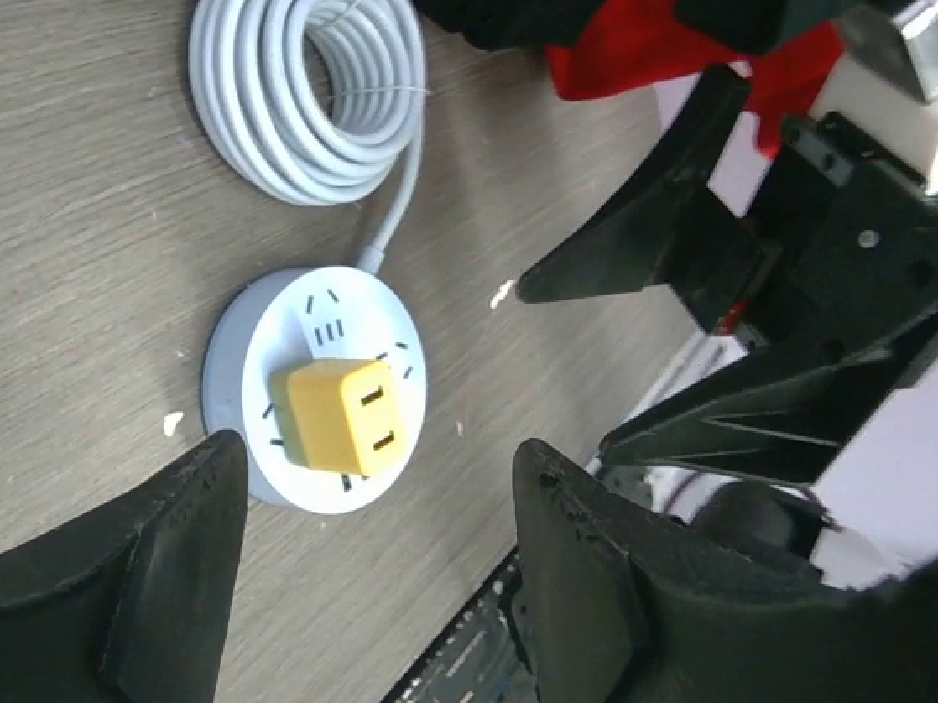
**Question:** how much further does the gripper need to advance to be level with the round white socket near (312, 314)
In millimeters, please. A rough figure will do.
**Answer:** 129 millimetres along the approach axis.

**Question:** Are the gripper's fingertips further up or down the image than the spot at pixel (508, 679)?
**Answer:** In the image, the gripper's fingertips appear further up.

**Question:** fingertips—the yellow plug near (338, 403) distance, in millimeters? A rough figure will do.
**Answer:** Around 113 millimetres to the yellow plug near (338, 403).

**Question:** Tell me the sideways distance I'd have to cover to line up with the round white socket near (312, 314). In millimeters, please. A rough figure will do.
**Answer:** 29 millimetres left.

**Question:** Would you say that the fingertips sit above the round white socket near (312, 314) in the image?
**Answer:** No.

